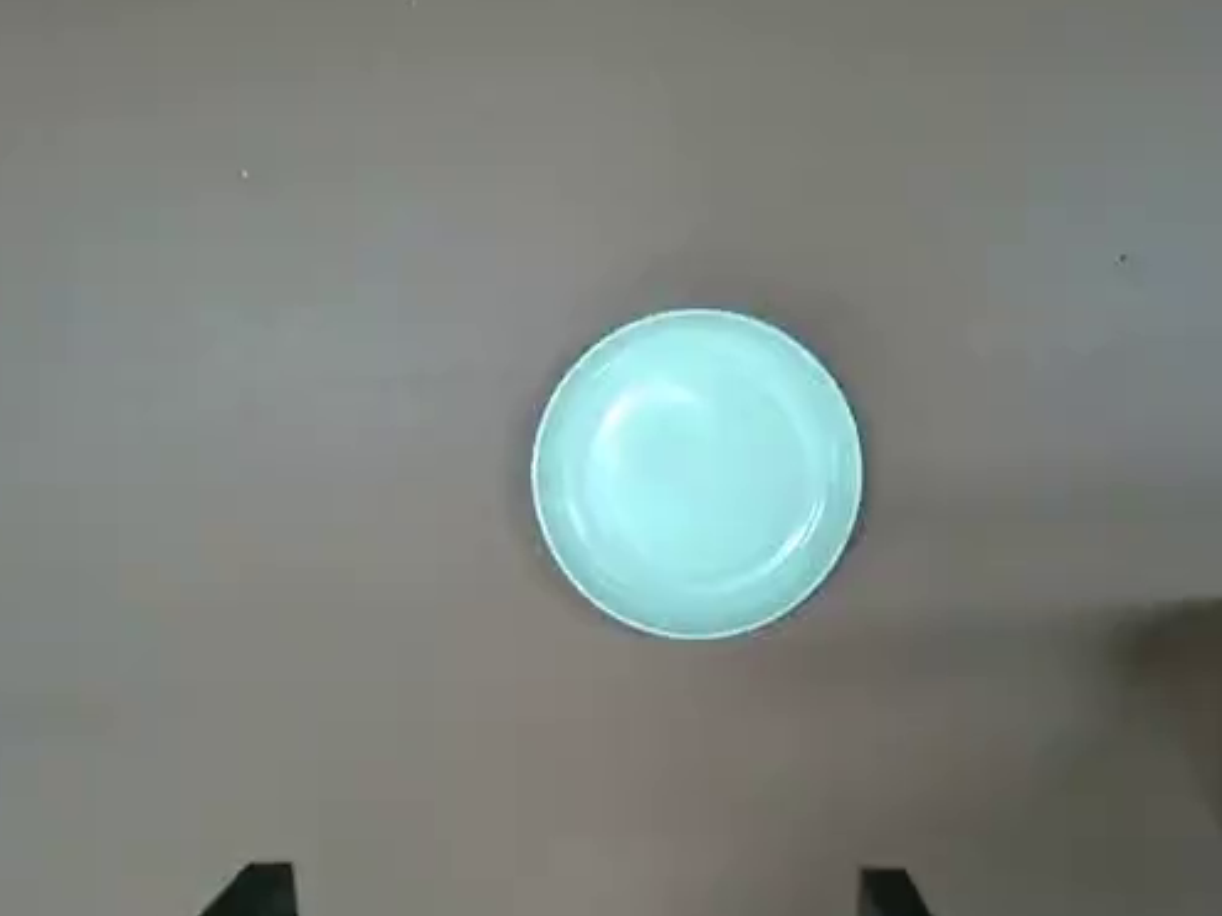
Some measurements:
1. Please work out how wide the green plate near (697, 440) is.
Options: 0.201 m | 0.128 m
0.201 m
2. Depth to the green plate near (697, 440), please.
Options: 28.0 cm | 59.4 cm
59.4 cm
